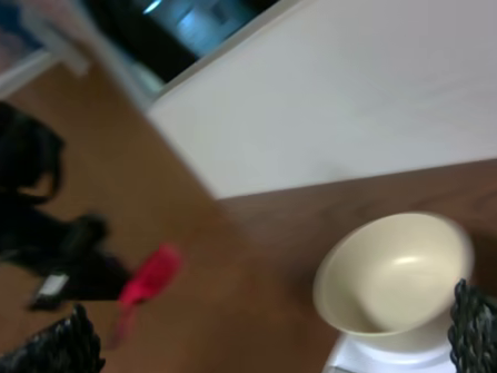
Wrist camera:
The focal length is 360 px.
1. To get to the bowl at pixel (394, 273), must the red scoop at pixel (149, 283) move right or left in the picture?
Right
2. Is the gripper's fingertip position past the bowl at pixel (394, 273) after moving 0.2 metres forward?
Nope
